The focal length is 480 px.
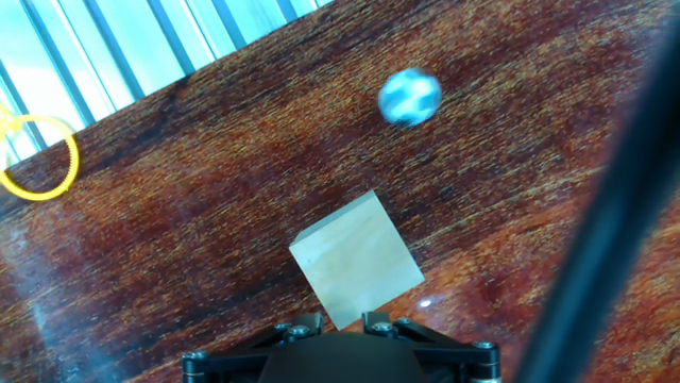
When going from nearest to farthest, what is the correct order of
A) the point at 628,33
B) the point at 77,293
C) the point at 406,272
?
the point at 406,272, the point at 628,33, the point at 77,293

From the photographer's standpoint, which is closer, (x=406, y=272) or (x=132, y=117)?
(x=406, y=272)

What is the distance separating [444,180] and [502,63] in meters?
0.089

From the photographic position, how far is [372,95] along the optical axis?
336mm

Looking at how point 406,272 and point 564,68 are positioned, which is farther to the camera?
point 564,68

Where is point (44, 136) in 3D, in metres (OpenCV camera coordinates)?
(-0.214, -0.044, 0.344)

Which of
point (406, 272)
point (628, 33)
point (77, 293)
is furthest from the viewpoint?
point (77, 293)

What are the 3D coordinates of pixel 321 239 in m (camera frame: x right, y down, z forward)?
(-0.014, 0.025, 0.285)

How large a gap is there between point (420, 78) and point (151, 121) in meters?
0.192

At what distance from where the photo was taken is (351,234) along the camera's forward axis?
0.284m

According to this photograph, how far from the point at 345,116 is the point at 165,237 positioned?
0.156 metres

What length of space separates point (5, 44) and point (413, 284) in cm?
32.9

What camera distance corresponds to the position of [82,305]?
0.353 meters

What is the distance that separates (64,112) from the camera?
34.2 centimetres

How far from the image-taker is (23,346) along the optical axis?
356mm

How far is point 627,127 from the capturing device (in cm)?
33.3

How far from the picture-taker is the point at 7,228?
34.9 cm

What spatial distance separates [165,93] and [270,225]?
118mm

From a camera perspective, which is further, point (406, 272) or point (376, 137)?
point (376, 137)

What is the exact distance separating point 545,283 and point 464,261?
0.194 feet

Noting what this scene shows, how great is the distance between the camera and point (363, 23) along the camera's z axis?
1.089ft

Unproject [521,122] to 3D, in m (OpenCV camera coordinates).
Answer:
(0.123, -0.052, 0.335)

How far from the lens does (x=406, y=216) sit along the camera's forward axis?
1.123 ft
